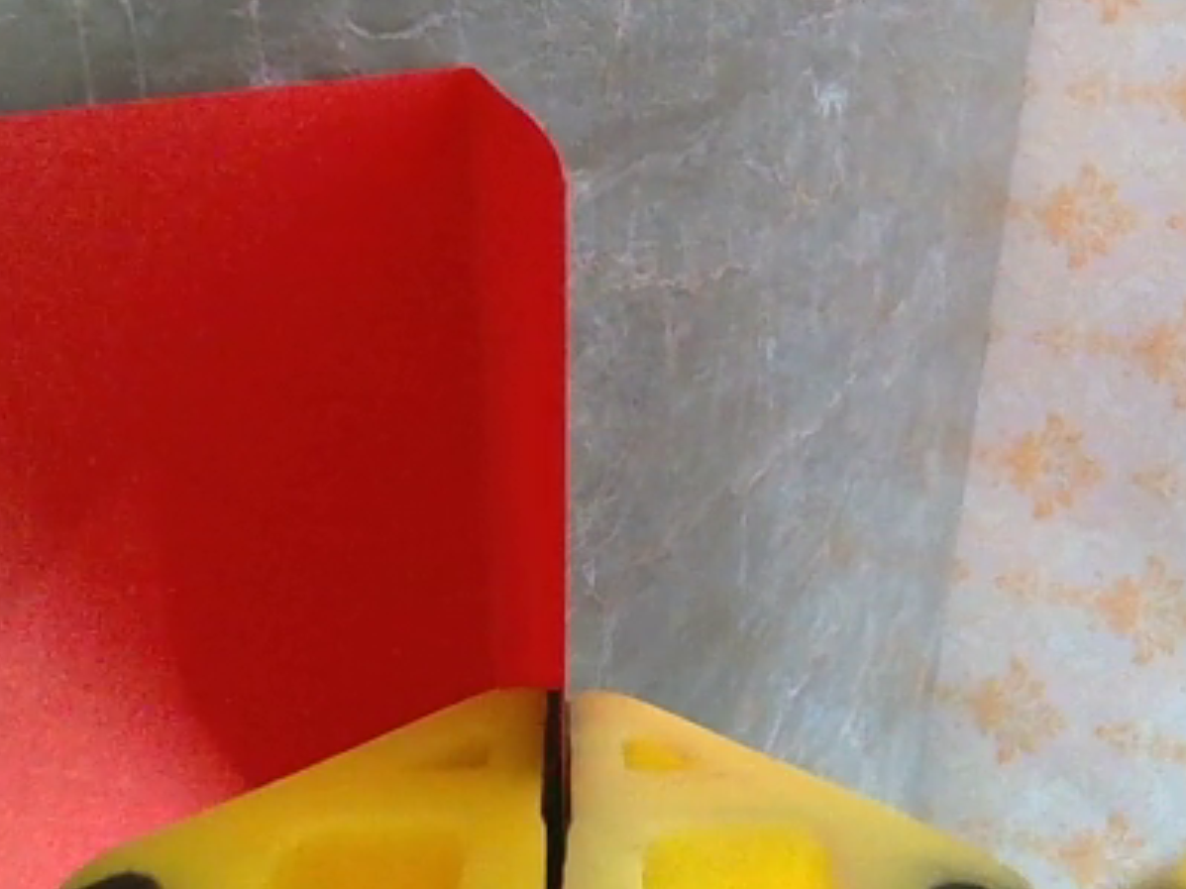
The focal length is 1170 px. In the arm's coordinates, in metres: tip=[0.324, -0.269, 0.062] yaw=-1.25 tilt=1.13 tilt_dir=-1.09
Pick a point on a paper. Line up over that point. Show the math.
Paper: at (156, 503)
Where the gripper would land: (149, 628)
Error right in the image ≈ 0.002 m
Error up in the image ≈ 0.012 m
Image right, in the arm's axes = (cos(yaw), sin(yaw)) = (cos(-1.25), sin(-1.25)) = (0.315, -0.949)
Image up, in the arm's axes = (-sin(yaw), cos(yaw)) = (0.949, 0.315)
Move = error right × image right + error up × image up = 0.002 × (0.315, -0.949) + 0.012 × (0.949, 0.315) = (0.012, 0.002) m
New position = tip + move = (0.324, -0.269) + (0.012, 0.002) = (0.336, -0.267) m
Distance to move = √(0.012² + 0.002²) = 0.012 m
Lined up already (within 0.02 m)? 0.012 < 0.02, so yes
